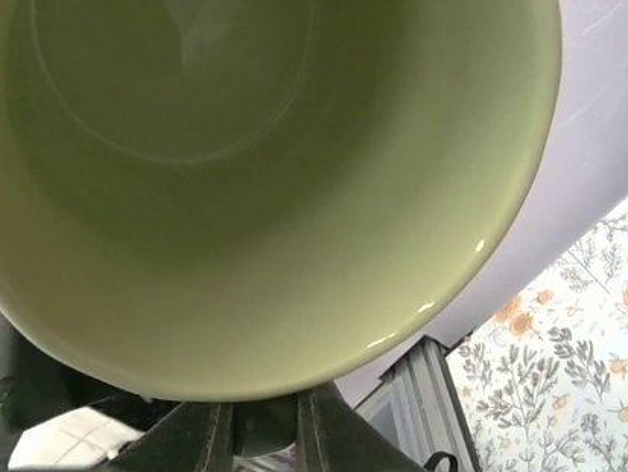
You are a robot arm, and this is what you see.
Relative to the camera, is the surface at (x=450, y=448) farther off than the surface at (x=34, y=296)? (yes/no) yes
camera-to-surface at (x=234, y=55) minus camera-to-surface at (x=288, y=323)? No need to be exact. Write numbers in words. four centimetres
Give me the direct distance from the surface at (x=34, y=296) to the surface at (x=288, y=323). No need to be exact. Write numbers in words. five centimetres
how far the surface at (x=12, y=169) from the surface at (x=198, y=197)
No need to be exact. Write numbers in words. five centimetres
